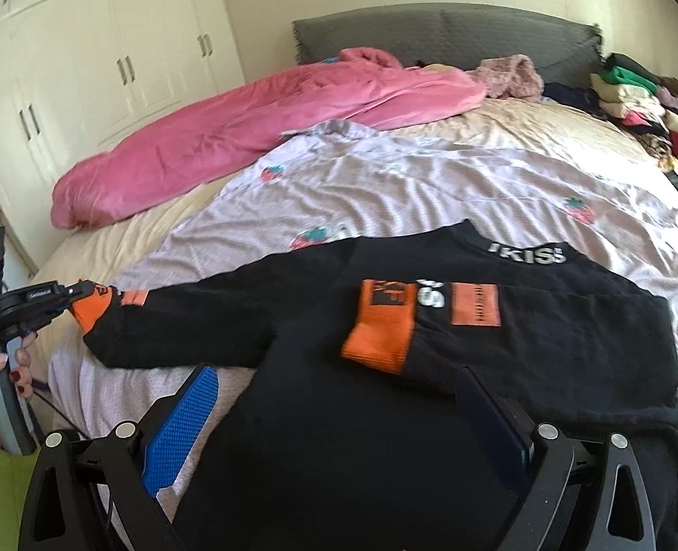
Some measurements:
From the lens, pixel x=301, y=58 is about 1.773 metres away.
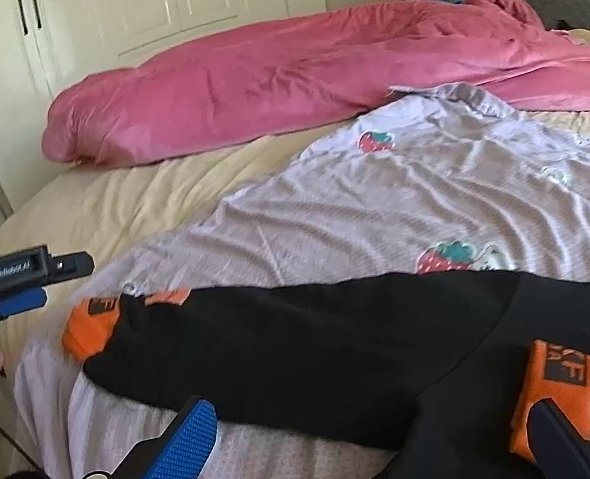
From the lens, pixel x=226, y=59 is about 0.878 metres away.
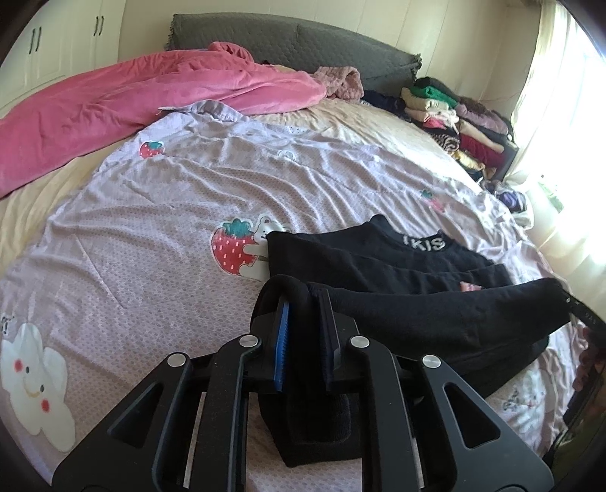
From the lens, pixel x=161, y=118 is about 0.412 metres away.
